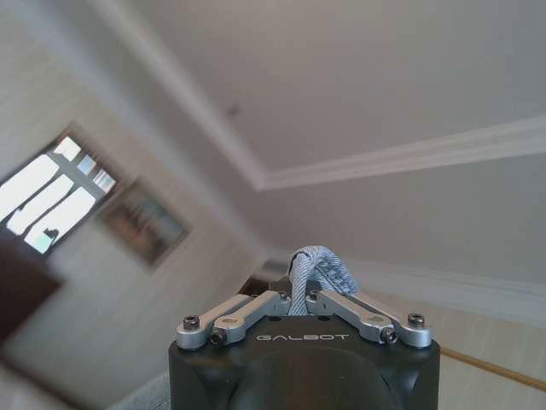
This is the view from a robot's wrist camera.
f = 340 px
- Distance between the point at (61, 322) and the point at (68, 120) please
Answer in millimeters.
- Straight line: 1895 millimeters.
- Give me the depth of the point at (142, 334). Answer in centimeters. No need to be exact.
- Its depth is about 348 centimeters.
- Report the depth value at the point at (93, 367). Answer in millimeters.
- Around 3235 millimeters.
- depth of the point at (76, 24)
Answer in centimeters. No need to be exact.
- The depth is 285 centimeters.
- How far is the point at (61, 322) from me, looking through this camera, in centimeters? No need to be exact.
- Estimated at 310 centimeters.
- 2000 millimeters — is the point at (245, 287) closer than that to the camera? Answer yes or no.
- no
